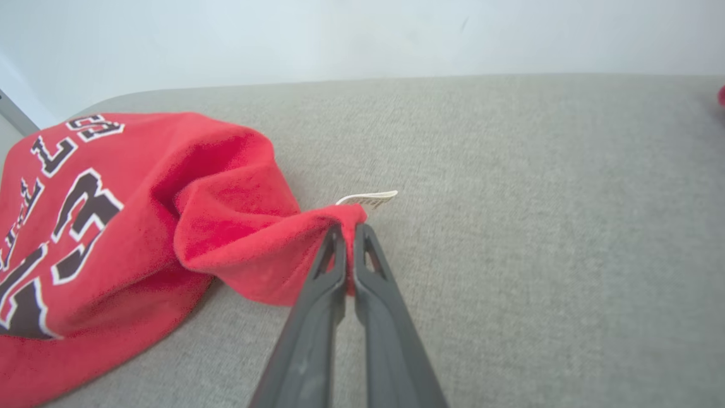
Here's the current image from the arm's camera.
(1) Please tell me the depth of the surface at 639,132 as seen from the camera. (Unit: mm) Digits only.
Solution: 189
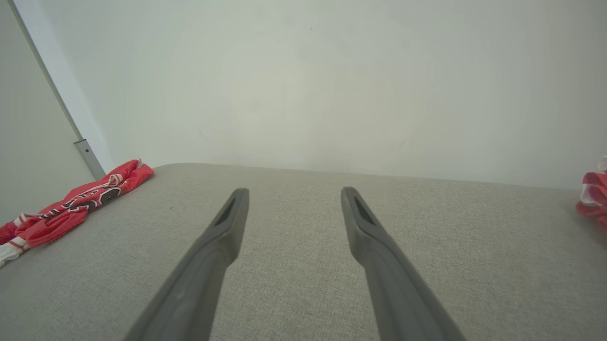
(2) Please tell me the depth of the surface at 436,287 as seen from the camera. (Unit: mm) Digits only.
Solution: 180
